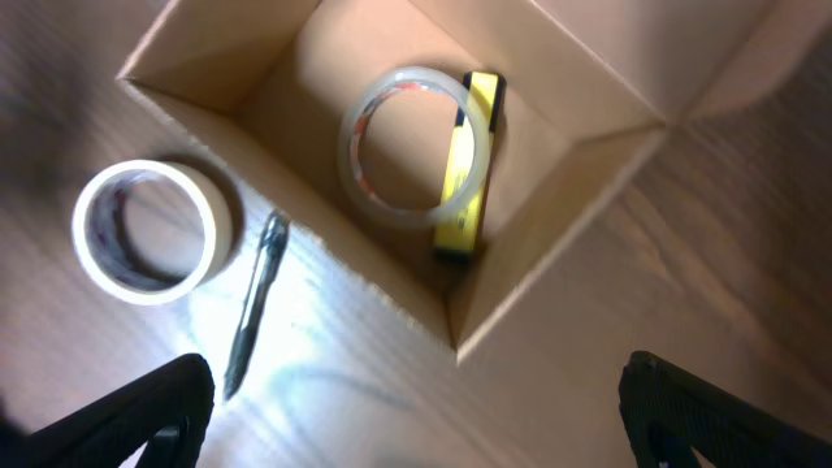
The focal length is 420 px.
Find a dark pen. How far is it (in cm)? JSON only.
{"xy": [276, 232], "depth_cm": 28.1}
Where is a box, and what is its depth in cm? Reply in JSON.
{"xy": [250, 70], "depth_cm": 25.1}
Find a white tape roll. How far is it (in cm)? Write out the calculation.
Pixel: (143, 290)
Edge pixels: (152, 161), (152, 304)
Size in the image = 304 - 161 = 143 px
Real size ~ 9.0 cm
Distance = focal length * real size / size in the image = 420 * 9.0 / 143 = 26.4 cm
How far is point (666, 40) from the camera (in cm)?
16.9
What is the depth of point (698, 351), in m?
0.280
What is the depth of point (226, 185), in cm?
28.1
